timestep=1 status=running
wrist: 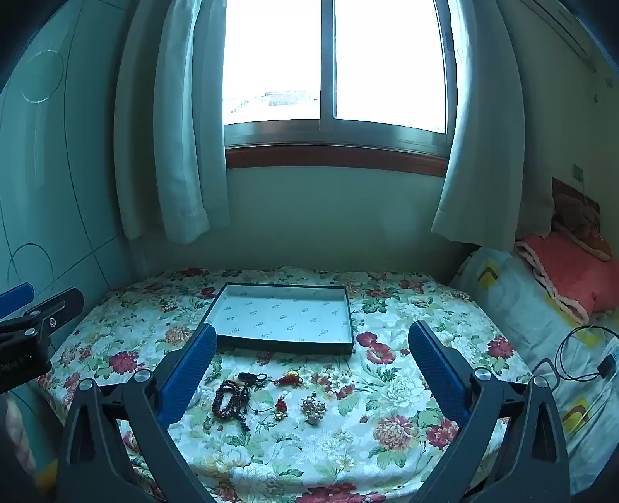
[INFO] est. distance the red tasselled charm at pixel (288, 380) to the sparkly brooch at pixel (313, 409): 0.07 m
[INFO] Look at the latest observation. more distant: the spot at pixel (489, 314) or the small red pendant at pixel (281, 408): the spot at pixel (489, 314)
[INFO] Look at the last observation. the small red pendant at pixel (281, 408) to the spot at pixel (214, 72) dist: 0.87 m
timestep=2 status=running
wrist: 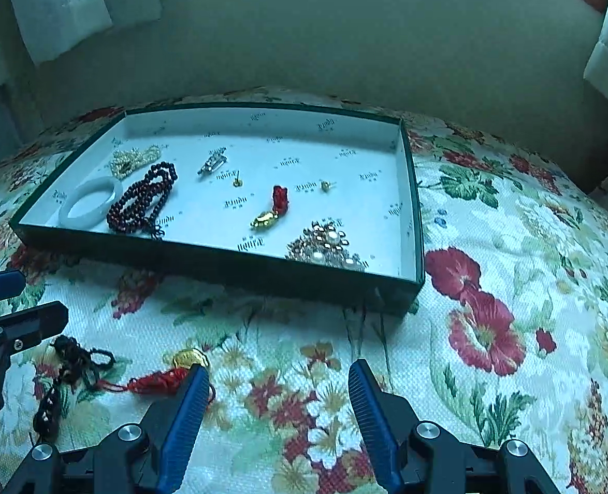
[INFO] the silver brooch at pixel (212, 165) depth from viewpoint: 0.28 m
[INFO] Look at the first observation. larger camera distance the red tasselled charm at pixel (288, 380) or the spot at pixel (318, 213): the spot at pixel (318, 213)
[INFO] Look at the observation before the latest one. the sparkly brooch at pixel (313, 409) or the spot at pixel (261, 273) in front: the sparkly brooch at pixel (313, 409)
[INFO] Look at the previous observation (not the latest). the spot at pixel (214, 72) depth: 0.51 m
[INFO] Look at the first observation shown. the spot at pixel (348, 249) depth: 0.86 m
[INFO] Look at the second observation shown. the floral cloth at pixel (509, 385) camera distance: 0.15 m
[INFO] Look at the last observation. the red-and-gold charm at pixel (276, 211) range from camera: 0.24 m
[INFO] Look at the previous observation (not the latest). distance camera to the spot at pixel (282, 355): 0.45 m
